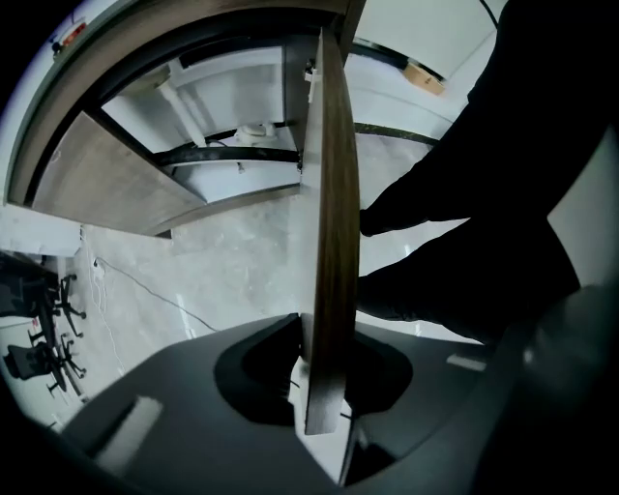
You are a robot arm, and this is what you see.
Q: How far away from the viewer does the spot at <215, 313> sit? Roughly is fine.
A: Roughly 0.62 m.
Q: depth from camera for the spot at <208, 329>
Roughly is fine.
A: 0.61 m, roughly.
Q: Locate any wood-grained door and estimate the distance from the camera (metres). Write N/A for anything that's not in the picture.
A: <331, 213>, 0.05 m
